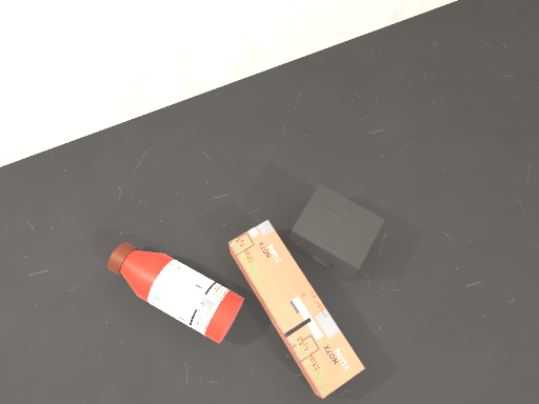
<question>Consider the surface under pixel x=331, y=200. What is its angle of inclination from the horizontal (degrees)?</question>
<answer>around 0 deg</answer>
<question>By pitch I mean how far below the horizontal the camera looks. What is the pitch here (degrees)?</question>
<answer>around 69 deg</answer>
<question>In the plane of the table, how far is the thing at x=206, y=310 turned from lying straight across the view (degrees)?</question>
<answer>around 28 deg</answer>
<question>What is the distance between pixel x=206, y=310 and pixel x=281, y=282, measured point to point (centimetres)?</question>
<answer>around 7.2 cm</answer>
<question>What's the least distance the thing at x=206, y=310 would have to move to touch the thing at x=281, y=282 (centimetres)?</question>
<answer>around 1.3 cm</answer>
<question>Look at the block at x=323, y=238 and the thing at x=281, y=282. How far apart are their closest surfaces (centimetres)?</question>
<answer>around 1.0 cm</answer>
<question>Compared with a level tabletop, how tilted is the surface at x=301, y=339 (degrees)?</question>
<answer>around 0 deg</answer>
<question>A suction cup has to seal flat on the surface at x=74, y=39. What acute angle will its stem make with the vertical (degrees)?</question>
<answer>around 90 deg</answer>
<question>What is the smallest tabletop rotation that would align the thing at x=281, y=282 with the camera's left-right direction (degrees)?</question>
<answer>around 58 deg</answer>
